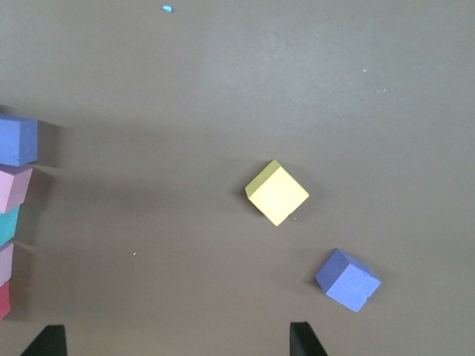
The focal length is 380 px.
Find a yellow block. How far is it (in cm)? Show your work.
Location: (274, 192)
Edge pixels: (260, 209), (292, 176)
Span in pixels = √((292 − 260)² + (209 − 176)²) = 46 px
Actual span ≈ 6.2 cm
Distance = focal length × actual span ÷ span in pixels = 380 × 6.2 ÷ 46 = 51.2 cm
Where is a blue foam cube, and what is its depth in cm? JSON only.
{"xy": [346, 280], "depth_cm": 54.8}
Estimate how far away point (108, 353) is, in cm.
65.5
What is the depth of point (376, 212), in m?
0.582
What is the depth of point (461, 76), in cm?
53.1
